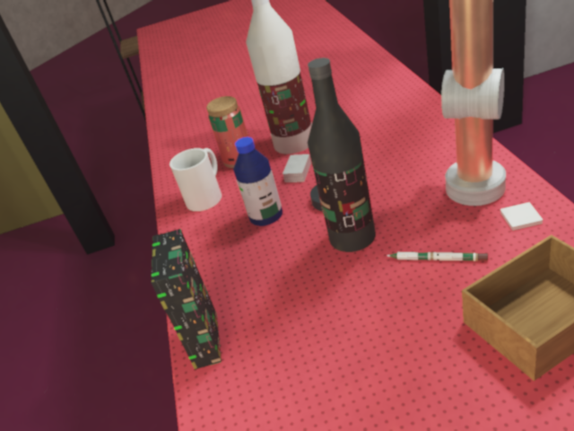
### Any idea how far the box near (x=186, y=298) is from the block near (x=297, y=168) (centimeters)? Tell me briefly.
Close to 45.2 centimetres.

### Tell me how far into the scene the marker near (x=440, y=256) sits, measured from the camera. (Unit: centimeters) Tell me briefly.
I'd estimate 83.2 centimetres.

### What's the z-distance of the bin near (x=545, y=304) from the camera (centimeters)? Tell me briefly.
Depth: 73.1 centimetres.

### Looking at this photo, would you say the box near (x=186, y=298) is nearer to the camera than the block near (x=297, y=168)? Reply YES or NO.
YES

